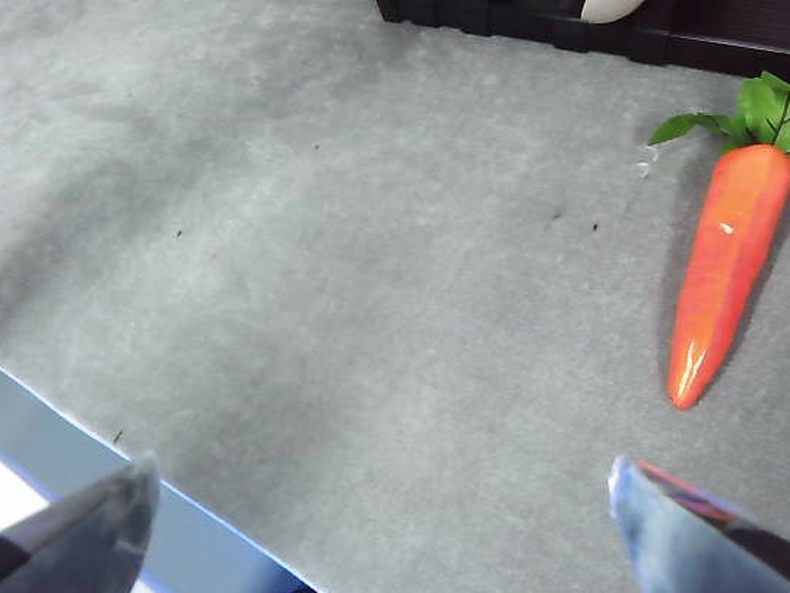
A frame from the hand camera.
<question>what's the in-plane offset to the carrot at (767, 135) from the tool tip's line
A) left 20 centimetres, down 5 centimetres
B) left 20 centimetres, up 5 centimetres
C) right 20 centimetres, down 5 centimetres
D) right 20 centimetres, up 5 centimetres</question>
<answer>D</answer>
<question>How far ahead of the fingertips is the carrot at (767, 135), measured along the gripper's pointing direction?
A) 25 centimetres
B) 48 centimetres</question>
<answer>A</answer>
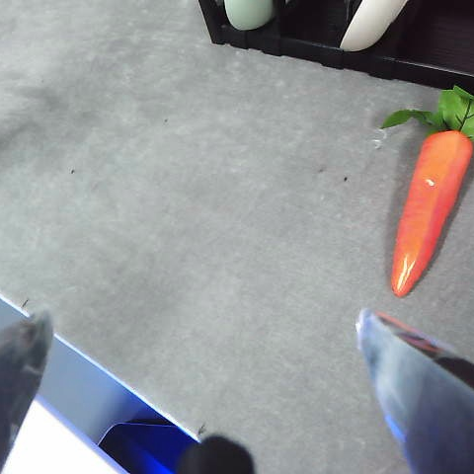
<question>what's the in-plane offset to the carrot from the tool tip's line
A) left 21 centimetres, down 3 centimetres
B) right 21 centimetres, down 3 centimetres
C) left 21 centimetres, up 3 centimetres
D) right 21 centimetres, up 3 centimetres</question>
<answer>D</answer>
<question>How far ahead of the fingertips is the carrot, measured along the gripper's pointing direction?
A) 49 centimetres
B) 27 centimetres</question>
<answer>B</answer>
